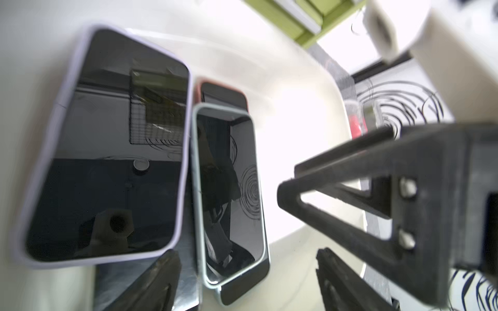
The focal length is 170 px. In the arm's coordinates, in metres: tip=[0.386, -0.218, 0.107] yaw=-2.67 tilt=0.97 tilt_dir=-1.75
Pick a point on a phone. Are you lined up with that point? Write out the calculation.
Phone: pixel (102, 212)
Going straight down, the gripper lands at: (191, 238)
Offset right in the picture ≈ -0.063 m
Offset up in the picture ≈ 0.022 m
Picture right, in the arm's axes = (cos(yaw), sin(yaw)) = (cos(-2.67), sin(-2.67)) = (-0.891, -0.454)
Picture up, in the arm's axes = (-sin(yaw), cos(yaw)) = (0.454, -0.891)
Move = offset right × picture right + offset up × picture up = -0.063 × (-0.891, -0.454) + 0.022 × (0.454, -0.891) = (0.066, 0.009) m
Target = tip + move = (0.386, -0.218) + (0.066, 0.009) = (0.452, -0.209) m
Distance to move = √(0.066² + 0.009²) = 0.067 m
Lined up (within 0.02 m)? 0.067 ≥ 0.02, so no
